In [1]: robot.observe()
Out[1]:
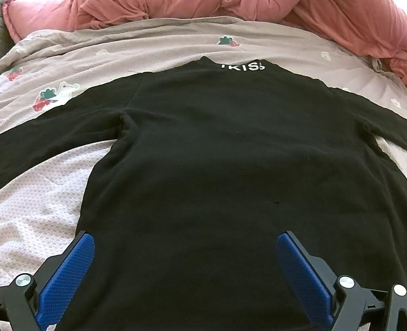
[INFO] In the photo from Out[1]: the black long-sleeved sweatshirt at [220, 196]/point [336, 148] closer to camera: The black long-sleeved sweatshirt at [220, 196].
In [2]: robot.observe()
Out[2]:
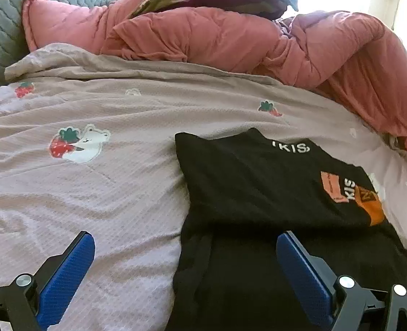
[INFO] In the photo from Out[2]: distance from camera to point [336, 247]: 24.0 centimeters.
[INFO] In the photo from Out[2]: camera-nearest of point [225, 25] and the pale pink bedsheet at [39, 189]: The pale pink bedsheet at [39, 189].
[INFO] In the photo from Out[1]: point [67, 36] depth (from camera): 49.1 centimeters.
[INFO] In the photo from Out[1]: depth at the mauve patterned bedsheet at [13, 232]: 15.3 centimeters.
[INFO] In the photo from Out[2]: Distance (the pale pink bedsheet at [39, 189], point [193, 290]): 21.9 centimeters.
